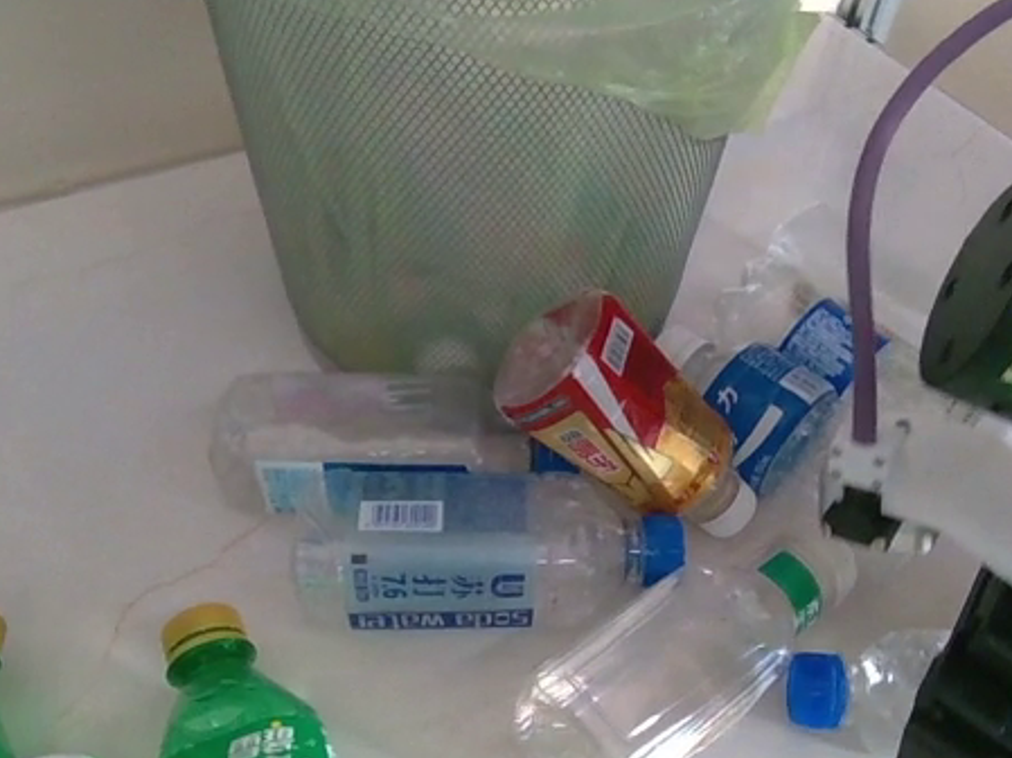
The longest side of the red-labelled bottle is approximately 11.0 cm.
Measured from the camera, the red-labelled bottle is 34.8 cm away.
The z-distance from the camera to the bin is 31.7 cm.
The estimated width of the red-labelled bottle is 5.8 cm.
